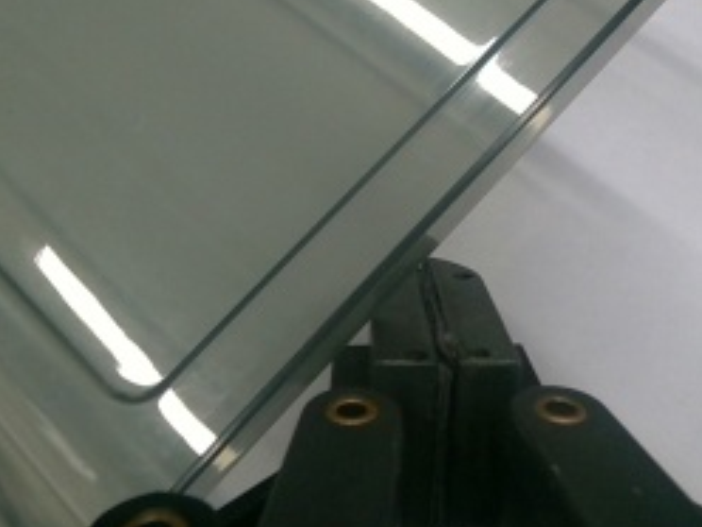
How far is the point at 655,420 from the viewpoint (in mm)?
111

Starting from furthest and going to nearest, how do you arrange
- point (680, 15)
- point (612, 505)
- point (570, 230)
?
point (680, 15)
point (570, 230)
point (612, 505)

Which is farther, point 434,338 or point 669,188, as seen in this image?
point 669,188

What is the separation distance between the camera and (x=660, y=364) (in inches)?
4.60

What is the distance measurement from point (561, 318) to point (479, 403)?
51mm

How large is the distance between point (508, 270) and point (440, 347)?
0.05m

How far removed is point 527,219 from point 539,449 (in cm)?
7.6

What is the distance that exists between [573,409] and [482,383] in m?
0.01

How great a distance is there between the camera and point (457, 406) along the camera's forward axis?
0.08 m

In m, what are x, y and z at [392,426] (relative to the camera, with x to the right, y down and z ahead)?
(0.005, 0.018, 0.068)

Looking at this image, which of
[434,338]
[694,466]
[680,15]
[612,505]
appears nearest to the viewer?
[612,505]

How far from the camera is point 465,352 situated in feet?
0.26

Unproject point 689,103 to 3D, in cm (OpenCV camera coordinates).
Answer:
(8.3, -3.9, 14.8)

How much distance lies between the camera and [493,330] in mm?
84

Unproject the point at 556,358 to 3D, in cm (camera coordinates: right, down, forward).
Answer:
(3.9, 1.8, 11.6)

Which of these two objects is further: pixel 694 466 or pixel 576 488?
pixel 694 466

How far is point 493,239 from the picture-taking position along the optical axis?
12.8cm

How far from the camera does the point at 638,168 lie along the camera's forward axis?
0.14 meters

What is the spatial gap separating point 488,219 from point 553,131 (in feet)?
0.10

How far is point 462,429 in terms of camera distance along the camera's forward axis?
76 mm

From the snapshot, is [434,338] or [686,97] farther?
[686,97]

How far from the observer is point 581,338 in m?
0.12
